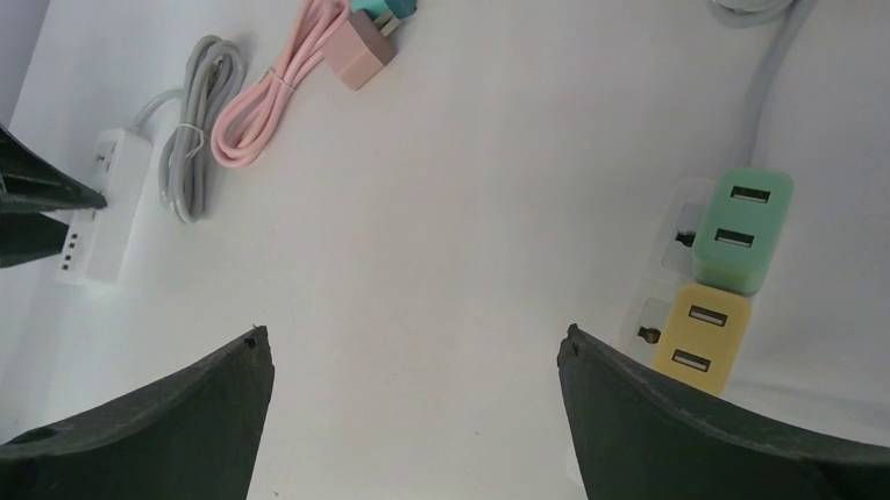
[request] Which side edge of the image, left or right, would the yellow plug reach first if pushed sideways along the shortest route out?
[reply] Right.
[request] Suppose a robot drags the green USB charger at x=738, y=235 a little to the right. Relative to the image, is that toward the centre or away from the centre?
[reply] Away from the centre.
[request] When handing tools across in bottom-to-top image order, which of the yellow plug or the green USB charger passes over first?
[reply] The yellow plug.
